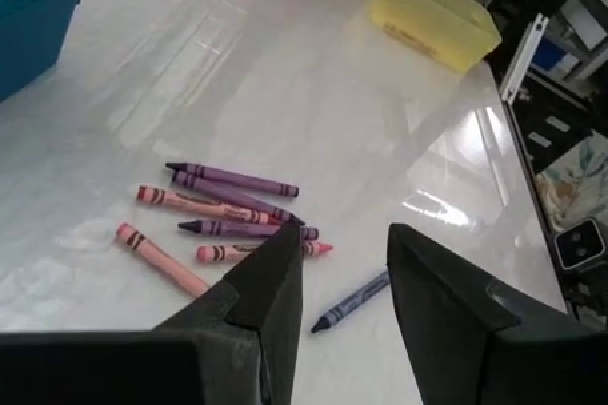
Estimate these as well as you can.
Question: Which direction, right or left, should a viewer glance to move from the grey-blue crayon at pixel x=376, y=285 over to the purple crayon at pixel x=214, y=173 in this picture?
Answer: Left.

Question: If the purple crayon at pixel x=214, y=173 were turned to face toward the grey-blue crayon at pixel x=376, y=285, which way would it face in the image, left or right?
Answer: Right.

